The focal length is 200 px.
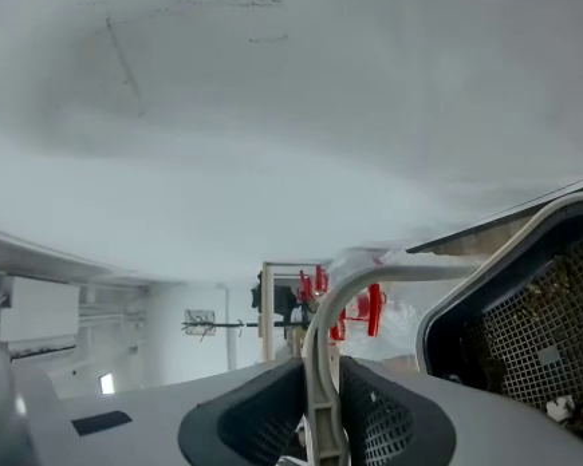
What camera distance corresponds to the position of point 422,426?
36 millimetres

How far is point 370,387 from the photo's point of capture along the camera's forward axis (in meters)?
0.064

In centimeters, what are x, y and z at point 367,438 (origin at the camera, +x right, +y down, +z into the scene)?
(3.2, 9.0, 5.8)

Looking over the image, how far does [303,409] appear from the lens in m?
0.085

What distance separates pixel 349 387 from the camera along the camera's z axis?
0.256 feet

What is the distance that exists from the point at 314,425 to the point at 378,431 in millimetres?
34

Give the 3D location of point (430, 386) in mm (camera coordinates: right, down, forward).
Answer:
(54, 59, 54)

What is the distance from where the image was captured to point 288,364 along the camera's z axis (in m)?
0.089

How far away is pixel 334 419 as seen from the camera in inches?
2.96

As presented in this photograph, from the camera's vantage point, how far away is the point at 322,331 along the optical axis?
9.9 centimetres

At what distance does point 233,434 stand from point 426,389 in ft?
0.241

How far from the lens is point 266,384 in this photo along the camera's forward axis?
0.232 ft

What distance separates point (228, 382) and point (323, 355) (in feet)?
0.162

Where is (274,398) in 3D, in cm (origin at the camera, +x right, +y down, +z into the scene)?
(-0.9, 7.1, 7.1)

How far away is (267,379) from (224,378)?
0.019 m

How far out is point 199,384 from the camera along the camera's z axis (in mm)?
67
